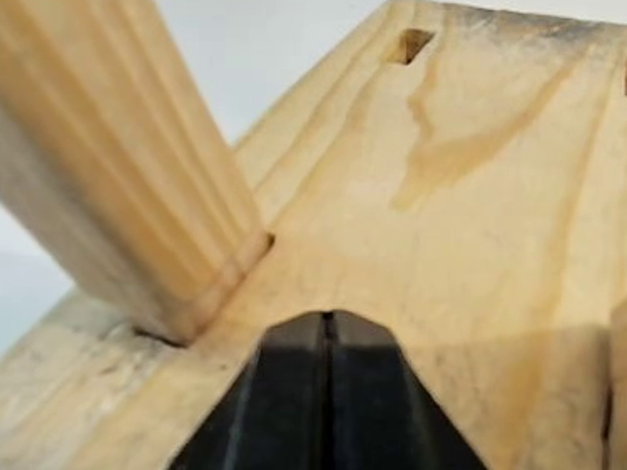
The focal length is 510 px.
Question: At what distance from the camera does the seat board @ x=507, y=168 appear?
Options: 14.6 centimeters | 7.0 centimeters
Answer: 14.6 centimeters

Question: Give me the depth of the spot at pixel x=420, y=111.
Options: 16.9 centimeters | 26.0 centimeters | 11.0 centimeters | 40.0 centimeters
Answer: 16.9 centimeters

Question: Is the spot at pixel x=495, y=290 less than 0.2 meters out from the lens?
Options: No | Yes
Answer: Yes

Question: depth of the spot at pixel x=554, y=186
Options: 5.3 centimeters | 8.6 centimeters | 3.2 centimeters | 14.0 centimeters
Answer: 14.0 centimeters

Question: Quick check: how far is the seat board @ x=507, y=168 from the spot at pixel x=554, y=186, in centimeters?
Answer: 1.3 centimeters

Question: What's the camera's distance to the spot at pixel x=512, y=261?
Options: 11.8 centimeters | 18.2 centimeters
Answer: 11.8 centimeters

